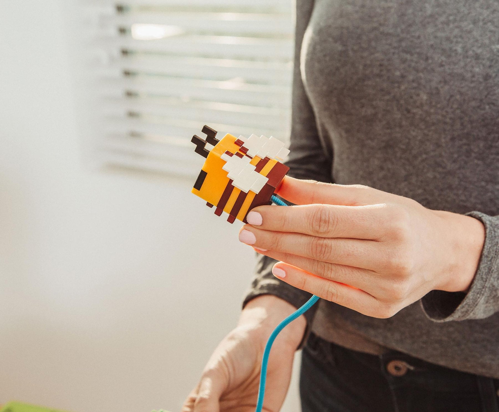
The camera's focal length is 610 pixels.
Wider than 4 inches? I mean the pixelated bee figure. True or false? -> False
